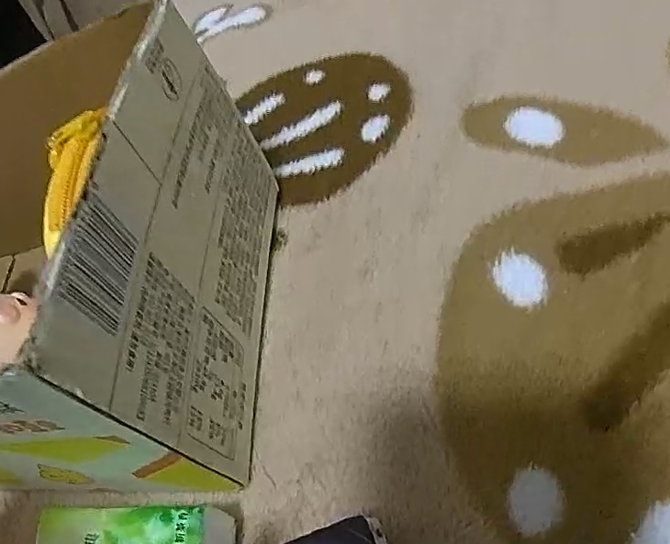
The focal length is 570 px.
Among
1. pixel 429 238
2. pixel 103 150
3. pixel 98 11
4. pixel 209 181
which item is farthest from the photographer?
pixel 98 11

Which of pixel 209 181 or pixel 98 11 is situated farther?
pixel 98 11

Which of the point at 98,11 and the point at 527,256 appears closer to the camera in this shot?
the point at 527,256

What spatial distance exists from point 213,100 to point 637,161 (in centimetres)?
16.9

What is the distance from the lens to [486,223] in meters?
0.21

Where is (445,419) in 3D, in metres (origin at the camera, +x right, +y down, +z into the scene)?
(0.036, 0.047, 0.175)

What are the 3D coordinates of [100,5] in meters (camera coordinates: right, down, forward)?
(-0.470, -0.572, 1.006)

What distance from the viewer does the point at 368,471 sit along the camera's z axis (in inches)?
6.81

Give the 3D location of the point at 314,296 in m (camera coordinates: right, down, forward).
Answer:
(-0.008, 0.010, 0.220)

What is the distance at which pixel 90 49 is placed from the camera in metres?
0.19

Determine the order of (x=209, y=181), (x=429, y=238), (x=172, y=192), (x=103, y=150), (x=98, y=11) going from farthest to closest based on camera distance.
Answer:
1. (x=98, y=11)
2. (x=429, y=238)
3. (x=209, y=181)
4. (x=172, y=192)
5. (x=103, y=150)

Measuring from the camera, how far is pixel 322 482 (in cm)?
17.5

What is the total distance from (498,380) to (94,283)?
0.413 feet

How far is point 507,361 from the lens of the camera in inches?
7.08

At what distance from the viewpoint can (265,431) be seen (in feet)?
0.63

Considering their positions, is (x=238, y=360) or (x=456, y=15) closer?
(x=238, y=360)

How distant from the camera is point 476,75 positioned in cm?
27.2

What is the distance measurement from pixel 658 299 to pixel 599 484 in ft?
0.23

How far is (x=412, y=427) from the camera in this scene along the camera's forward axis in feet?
0.58

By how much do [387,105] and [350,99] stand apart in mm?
22

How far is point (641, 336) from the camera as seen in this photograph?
17.0 cm

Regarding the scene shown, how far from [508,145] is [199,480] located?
0.18 metres

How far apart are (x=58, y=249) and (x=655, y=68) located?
0.28 m
